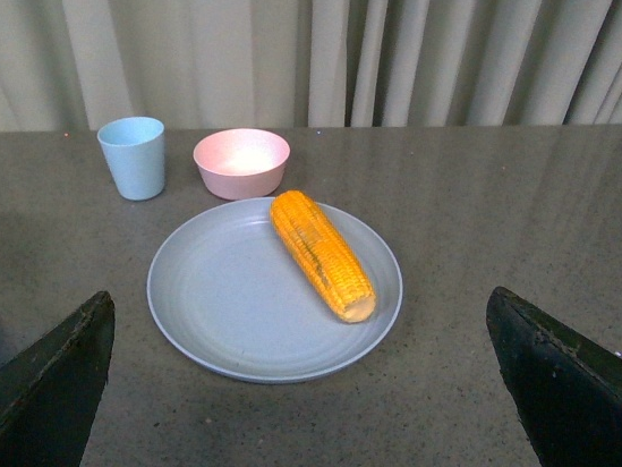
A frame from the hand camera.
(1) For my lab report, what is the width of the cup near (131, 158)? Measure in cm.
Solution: 6.7 centimetres.
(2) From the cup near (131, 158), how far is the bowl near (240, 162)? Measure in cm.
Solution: 15.4 centimetres.
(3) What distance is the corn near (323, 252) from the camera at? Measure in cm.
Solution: 39.7 centimetres.
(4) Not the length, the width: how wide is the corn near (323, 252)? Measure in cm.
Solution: 4.6 centimetres.
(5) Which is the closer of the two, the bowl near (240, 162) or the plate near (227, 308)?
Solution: The plate.
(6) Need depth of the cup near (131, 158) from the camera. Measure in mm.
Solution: 509 millimetres.
